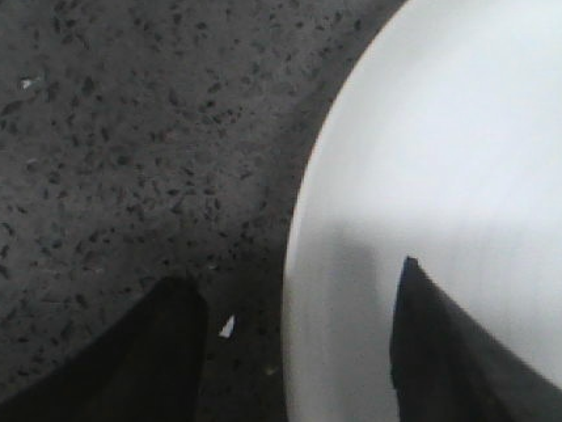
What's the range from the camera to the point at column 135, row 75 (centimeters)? Depth: 14.2 cm.
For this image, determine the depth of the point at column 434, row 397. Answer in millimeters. 103 mm from the camera.
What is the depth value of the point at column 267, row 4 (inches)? The point at column 267, row 4 sits about 5.8 in away.
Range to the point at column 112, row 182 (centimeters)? Looks like 13.9 cm.
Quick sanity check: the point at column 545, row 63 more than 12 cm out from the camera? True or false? True.
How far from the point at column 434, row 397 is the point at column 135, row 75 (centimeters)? About 9.0 cm apart.
